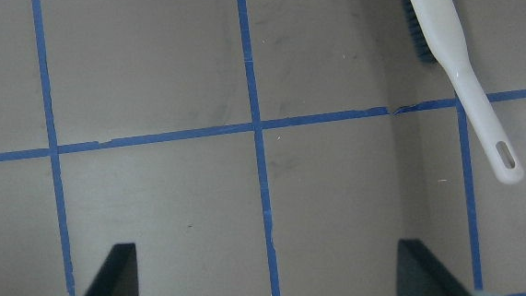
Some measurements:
Q1. What's the lateral misalignment of the handle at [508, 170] relative to the jaws in mm? Tell me briefly.
A1. Roughly 250 mm to the right for the handle.

Q2. What is the projected distance from the fingertips to the handle along the approach direction in mm? Tell me briefly.
A2. I'd say 248 mm.

